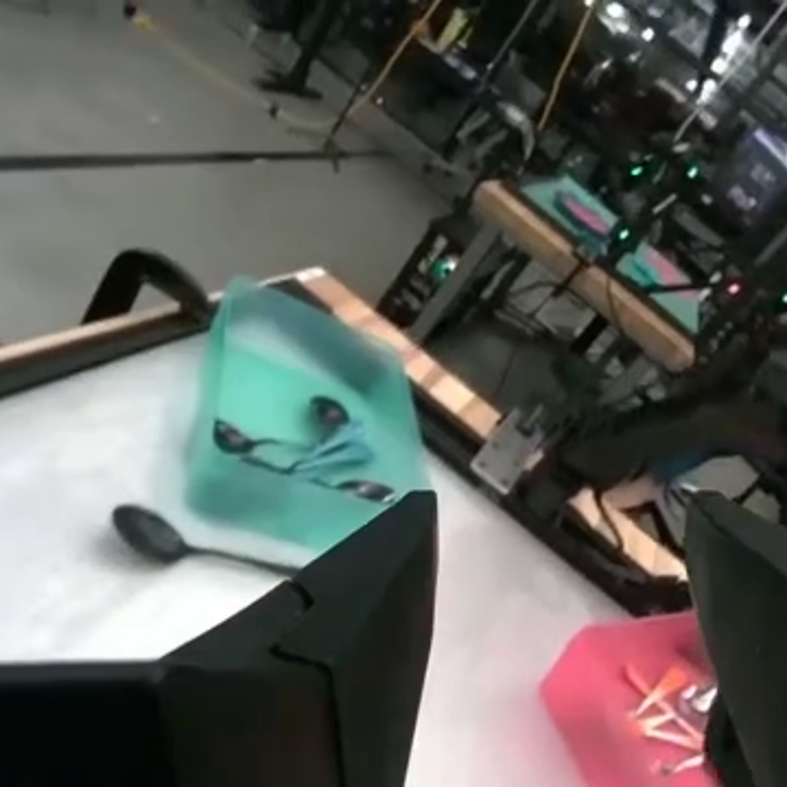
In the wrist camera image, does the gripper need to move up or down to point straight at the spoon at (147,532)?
Down.

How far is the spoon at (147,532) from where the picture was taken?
About 450 mm.

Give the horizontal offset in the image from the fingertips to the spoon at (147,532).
234 mm left.

